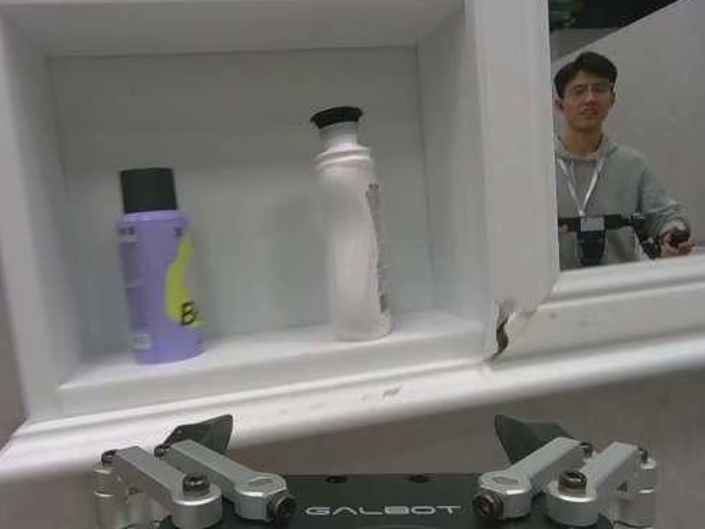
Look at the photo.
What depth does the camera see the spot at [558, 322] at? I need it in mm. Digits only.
351
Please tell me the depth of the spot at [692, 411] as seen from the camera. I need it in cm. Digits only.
51.7
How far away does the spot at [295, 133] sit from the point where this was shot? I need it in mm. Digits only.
419
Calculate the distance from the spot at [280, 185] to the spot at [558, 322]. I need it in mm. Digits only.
216
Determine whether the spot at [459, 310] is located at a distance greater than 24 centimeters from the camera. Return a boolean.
true
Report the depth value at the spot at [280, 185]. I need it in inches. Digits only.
16.5
